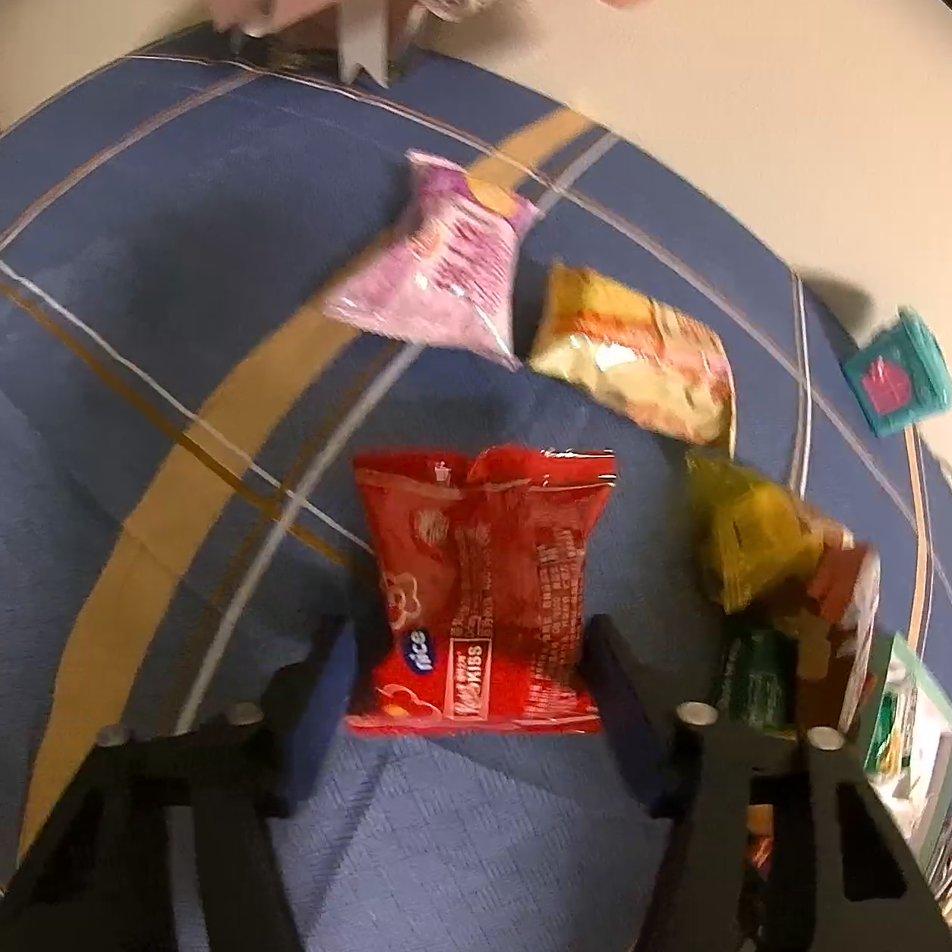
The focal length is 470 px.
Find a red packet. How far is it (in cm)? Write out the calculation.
Location: (477, 543)
Endpoints: (478, 730), (485, 451)
Apparent size = √((485 − 478)² + (730 − 451)²) = 279 px
Physical size ≈ 7.0 cm
Depth = focal length × physical size / apparent size = 470 × 7.0 / 279 = 11.8 cm
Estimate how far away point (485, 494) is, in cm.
11.2
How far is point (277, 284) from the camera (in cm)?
15.4
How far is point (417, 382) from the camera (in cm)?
15.9
